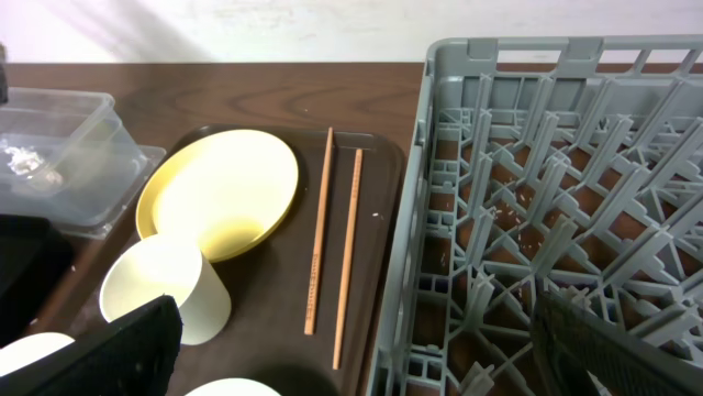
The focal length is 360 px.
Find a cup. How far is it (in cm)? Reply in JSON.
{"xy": [162, 267], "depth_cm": 28.6}
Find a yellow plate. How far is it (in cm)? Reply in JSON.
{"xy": [215, 198], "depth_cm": 41.1}
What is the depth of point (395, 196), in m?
0.38
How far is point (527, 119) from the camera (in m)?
0.39
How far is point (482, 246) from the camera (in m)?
0.28
